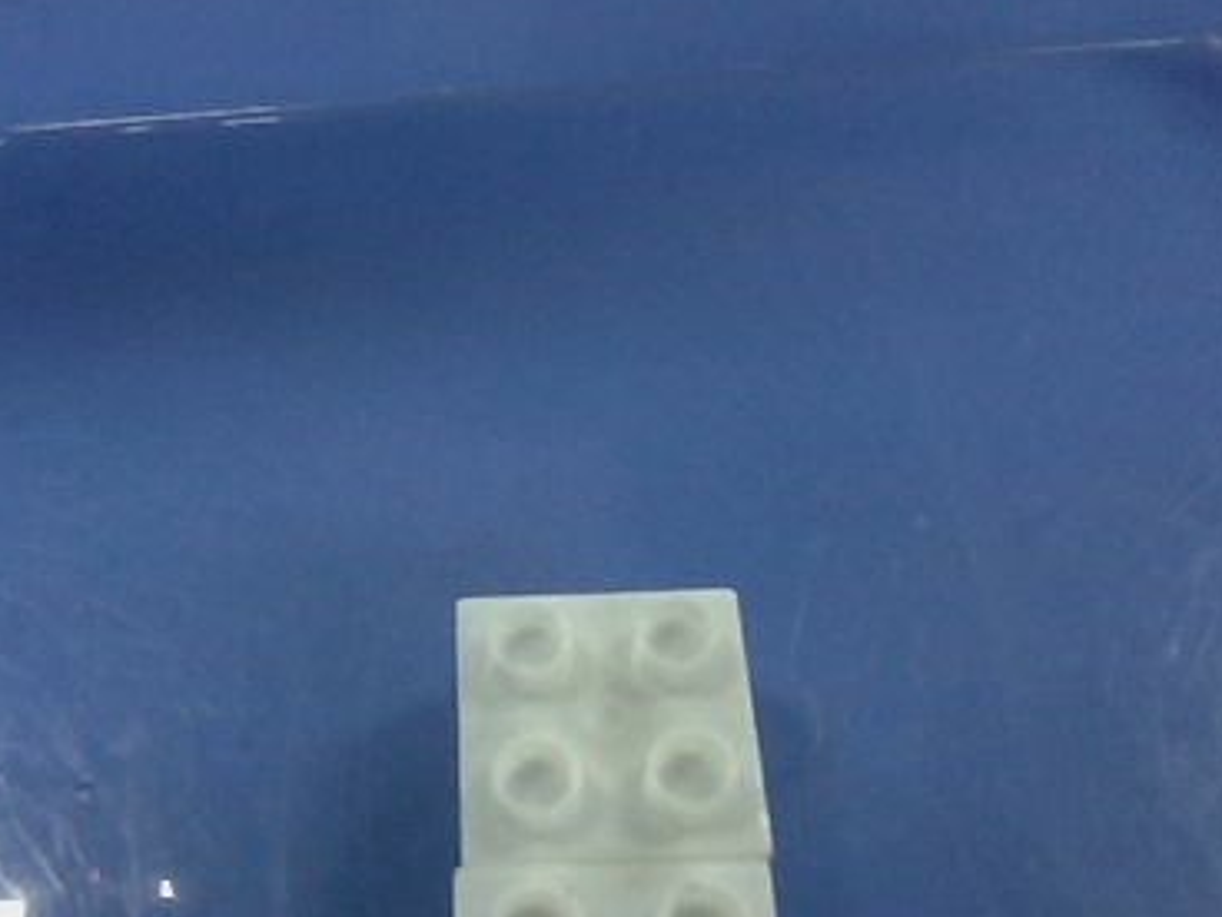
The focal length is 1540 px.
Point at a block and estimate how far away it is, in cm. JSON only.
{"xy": [606, 702], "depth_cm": 16.9}
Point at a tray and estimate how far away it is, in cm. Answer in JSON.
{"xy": [997, 247], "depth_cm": 23.4}
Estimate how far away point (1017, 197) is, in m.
0.240
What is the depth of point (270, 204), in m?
0.241
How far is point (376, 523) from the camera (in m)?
0.207
